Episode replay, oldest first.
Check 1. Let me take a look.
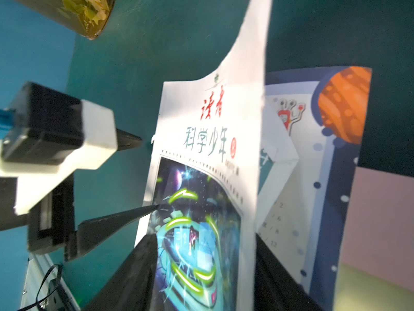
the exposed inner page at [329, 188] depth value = 11.8 centimetres
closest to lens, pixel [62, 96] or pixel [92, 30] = pixel [62, 96]
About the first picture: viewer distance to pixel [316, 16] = 13.5 centimetres
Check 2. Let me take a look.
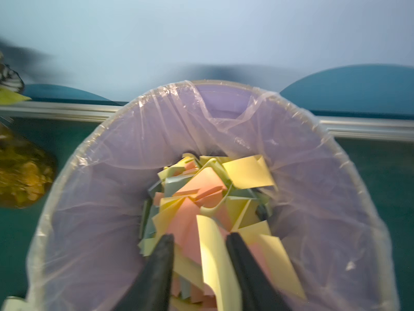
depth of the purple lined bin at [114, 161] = 18.3 centimetres
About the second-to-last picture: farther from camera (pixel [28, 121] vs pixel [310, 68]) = pixel [310, 68]
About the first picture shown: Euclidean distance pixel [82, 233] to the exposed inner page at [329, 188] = 18.4 centimetres
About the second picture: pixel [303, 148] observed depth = 17.5 centimetres
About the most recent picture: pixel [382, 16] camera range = 24.3 centimetres
